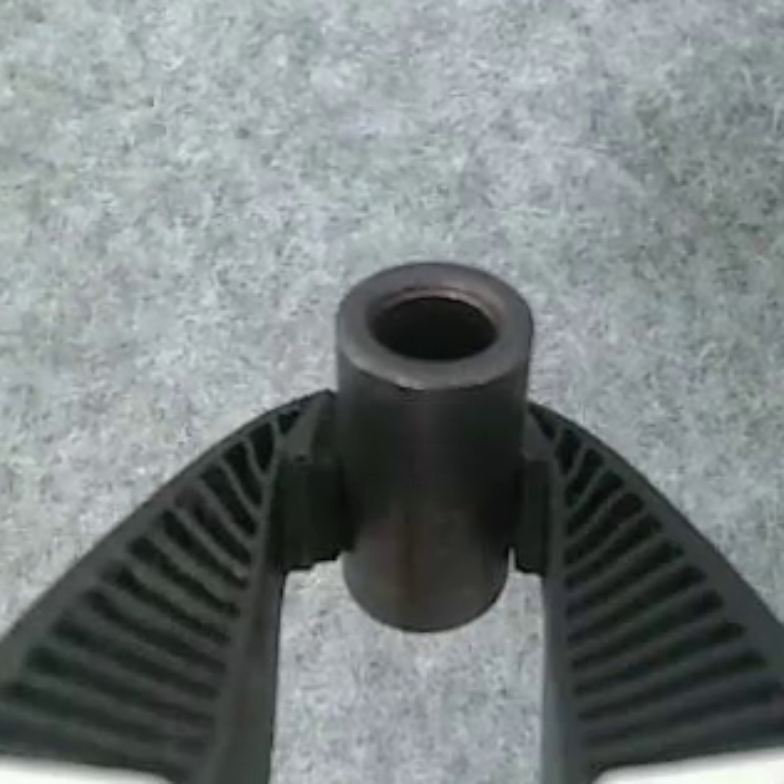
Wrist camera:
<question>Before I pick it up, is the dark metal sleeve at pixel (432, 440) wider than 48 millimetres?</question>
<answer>no</answer>
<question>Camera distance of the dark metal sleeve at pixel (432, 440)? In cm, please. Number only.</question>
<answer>11.1</answer>
